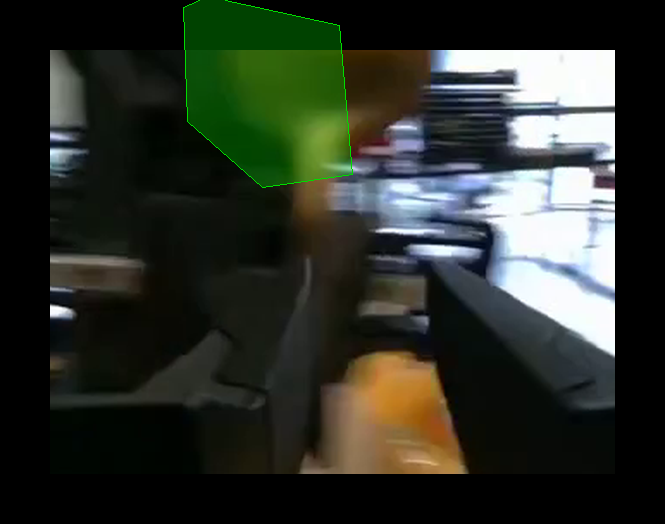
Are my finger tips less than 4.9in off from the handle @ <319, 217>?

Yes.

